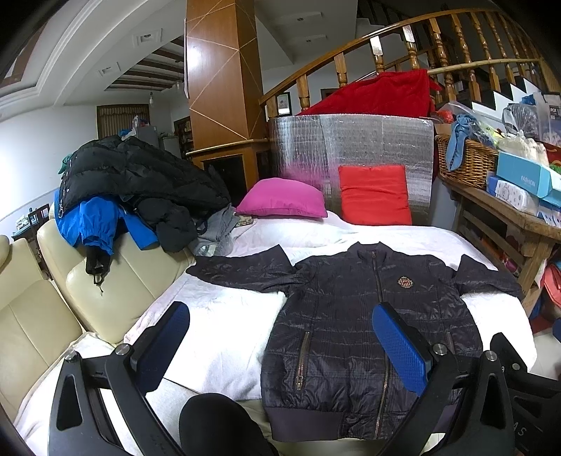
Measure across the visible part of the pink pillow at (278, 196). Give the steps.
Real span ~ 33.8 cm
Edges: (246, 195), (323, 198)
Span in pixels = sqrt((323 - 246)**2 + (198 - 195)**2) = 77 px
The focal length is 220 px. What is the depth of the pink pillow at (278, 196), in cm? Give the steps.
Depth = focal length * real span / span in pixels = 220 * 33.8 / 77 = 96.6 cm
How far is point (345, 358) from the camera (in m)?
0.353
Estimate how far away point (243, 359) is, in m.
0.404
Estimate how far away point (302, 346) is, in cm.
39.3
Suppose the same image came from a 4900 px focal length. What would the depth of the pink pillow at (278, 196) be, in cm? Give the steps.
Depth = focal length * real span / span in pixels = 4900 * 33.8 / 77 = 2150.9 cm
